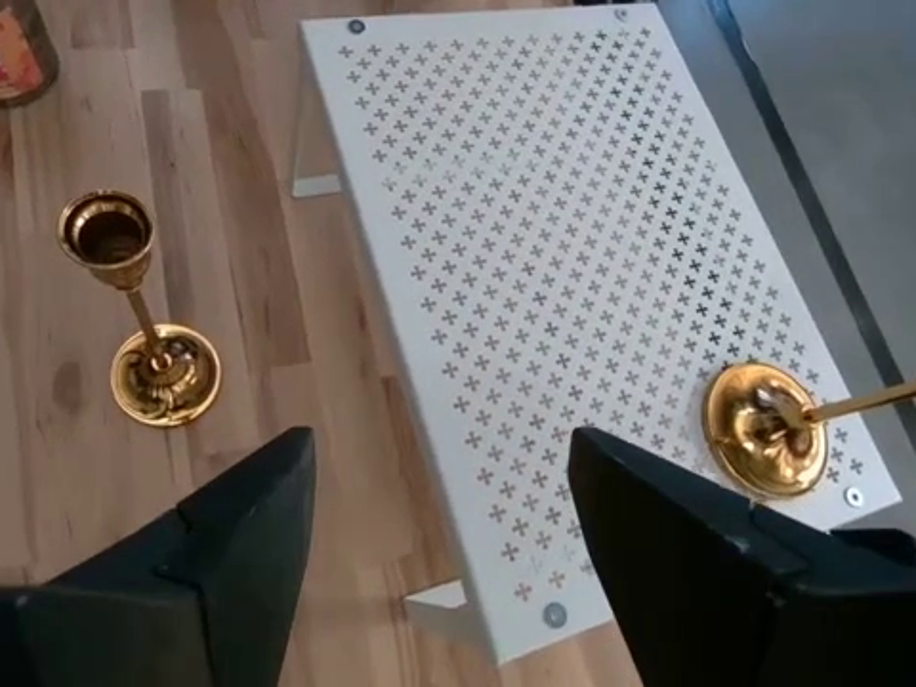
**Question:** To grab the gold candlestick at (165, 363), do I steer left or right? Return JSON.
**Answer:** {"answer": "left"}

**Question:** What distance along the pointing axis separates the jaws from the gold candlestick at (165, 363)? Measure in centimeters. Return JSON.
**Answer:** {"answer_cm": 25.7}

